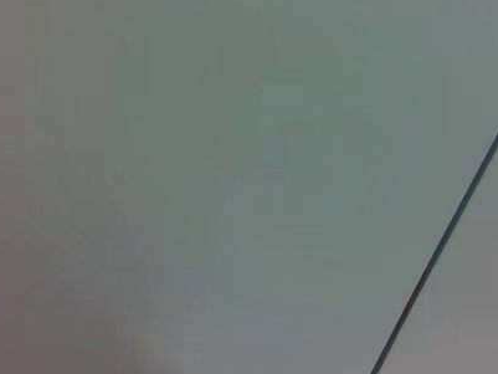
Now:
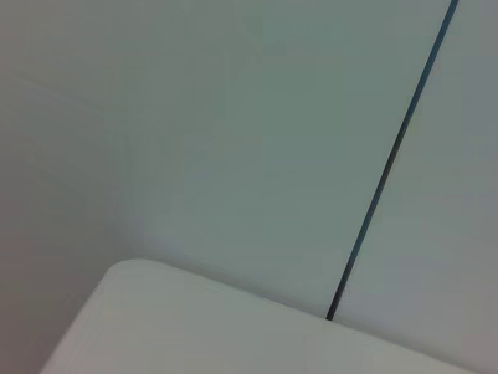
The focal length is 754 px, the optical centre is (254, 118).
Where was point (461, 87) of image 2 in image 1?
[483, 247]
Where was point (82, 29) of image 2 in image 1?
[129, 144]
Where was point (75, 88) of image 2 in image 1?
[112, 199]
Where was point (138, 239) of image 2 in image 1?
[148, 354]
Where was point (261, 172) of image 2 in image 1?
[279, 303]
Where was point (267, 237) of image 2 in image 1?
[276, 370]
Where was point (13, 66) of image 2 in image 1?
[57, 170]
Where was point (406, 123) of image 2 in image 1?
[426, 275]
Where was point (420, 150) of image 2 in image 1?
[437, 303]
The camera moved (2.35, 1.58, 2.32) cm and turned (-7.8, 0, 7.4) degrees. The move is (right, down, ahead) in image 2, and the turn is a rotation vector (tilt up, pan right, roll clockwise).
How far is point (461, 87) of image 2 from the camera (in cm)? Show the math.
Same point in image 1: (483, 247)
Lens distortion: small
Corrected for the turn = (483, 247) rotated by (7.8, 0, -7.4) degrees = (488, 113)
Parallax in x = 488 - 461 = 27 px
Pixels from centre = 488 - 254 = 234 px
Depth = (focal length * move right - pixels from centre * move ahead) / parallax = (754 * 2.35 - 234 * 2.32) / 27 = (1771.9 - 542.88) / 27 = 1229.02 / 27 = 45.5 cm
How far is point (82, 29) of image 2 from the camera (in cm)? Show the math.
Same point in image 1: (129, 144)
Lens distortion: small
Corrected for the turn = (129, 144) rotated by (7.8, 0, -7.4) degrees = (126, 57)
Parallax in x = 126 - 82 = 44 px
Pixels from centre = 126 - 254 = -128 px
Depth = (focal length * move right - pixels from centre * move ahead) / parallax = (754 * 2.35 - (-128) * 2.32) / 44 = (1771.9 - (-296.96)) / 44 = 2068.86 / 44 = 47.0 cm
